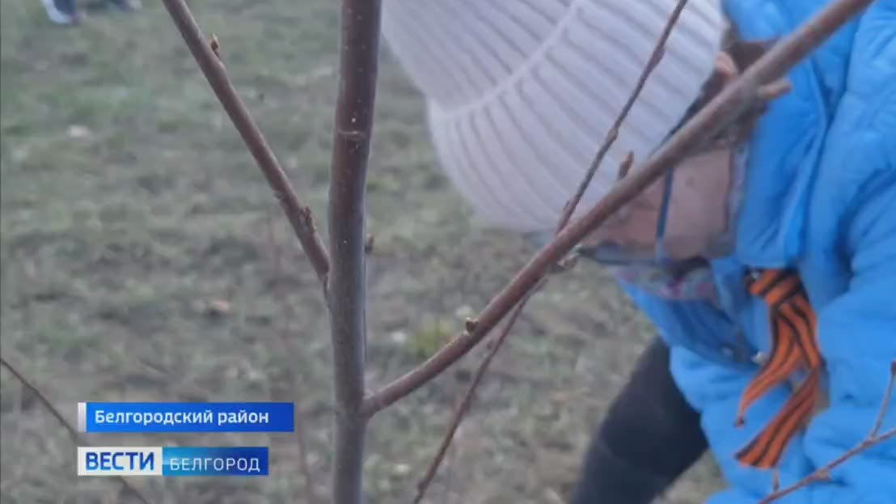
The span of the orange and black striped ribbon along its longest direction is 0.14 m.
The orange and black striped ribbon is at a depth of 1.23 m.
